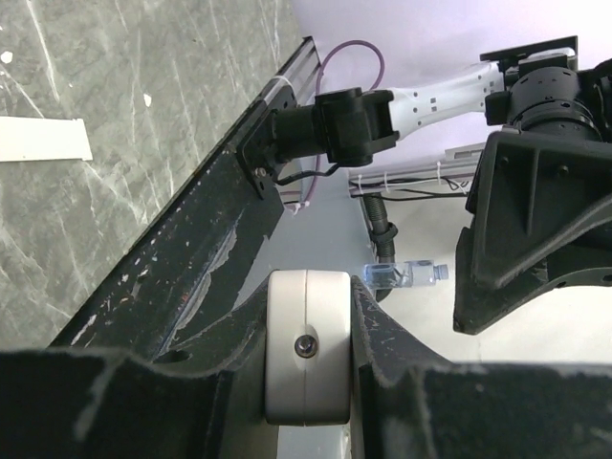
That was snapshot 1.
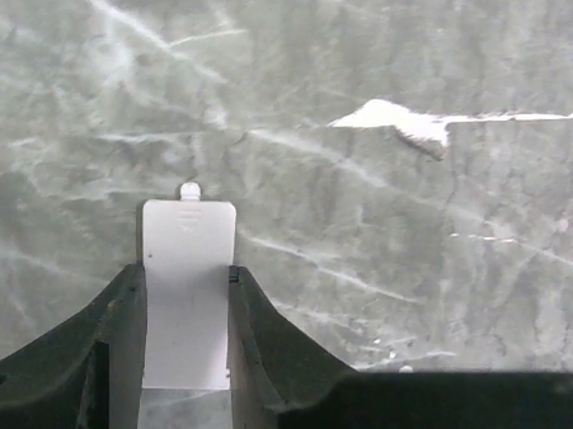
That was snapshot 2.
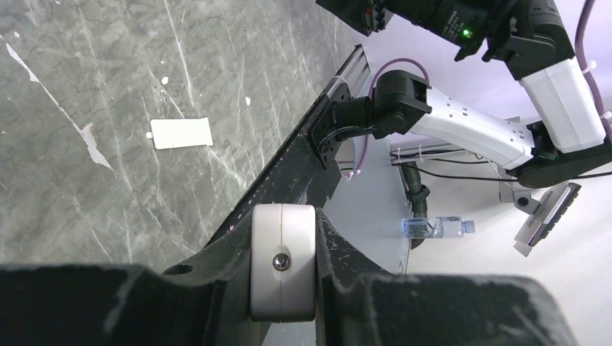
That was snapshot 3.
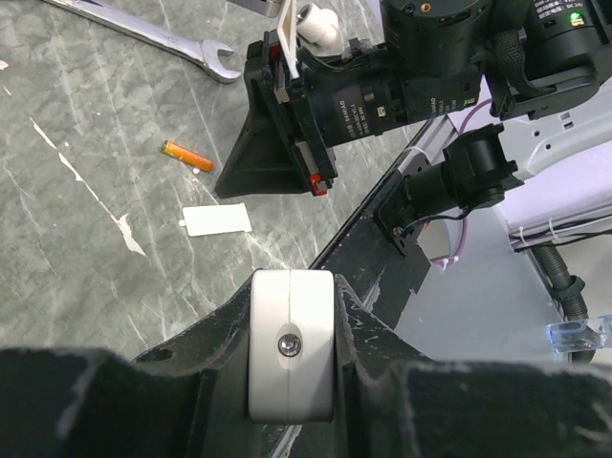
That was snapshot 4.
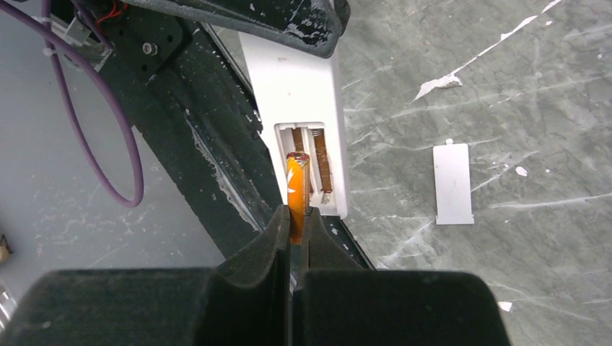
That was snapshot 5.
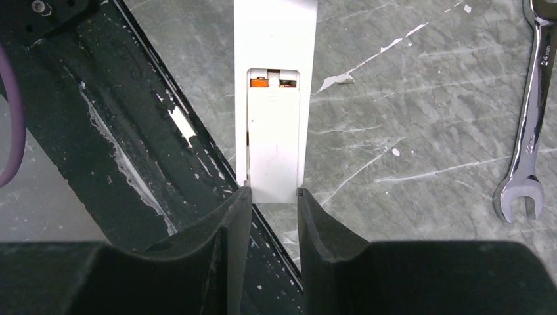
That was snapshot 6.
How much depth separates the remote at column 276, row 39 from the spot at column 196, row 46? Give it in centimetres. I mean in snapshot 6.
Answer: 12.3
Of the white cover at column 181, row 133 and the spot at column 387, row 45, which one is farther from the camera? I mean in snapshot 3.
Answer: spot at column 387, row 45
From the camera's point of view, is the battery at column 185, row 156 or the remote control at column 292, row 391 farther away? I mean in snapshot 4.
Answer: battery
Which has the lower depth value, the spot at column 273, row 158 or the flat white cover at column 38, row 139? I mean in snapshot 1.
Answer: flat white cover at column 38, row 139
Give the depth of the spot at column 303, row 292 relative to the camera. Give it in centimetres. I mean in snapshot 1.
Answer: 10.5
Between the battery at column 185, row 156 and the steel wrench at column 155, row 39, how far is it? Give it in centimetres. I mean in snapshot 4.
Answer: 10.9
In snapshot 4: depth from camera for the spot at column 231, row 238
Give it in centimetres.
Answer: 35.0
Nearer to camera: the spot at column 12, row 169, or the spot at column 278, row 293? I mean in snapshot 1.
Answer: spot at column 278, row 293
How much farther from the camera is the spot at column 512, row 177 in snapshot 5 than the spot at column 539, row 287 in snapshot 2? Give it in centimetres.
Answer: 4.0
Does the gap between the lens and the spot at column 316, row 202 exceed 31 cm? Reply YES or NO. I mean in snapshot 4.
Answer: YES
